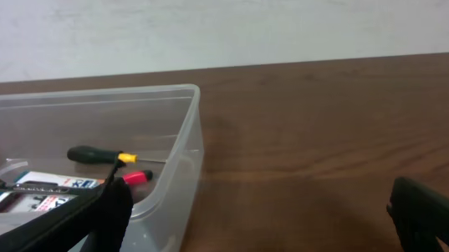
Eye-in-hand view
[request] how much distance between gripper fingers and the screwdriver @ (x=85, y=154)
Spell it out.
[reply] thirty-five centimetres
[request] left or right of the jaws: the container @ (x=139, y=121)
[reply] left
[request] i need the depth for the container @ (x=139, y=121)
Spell it out.
[reply] thirty-five centimetres
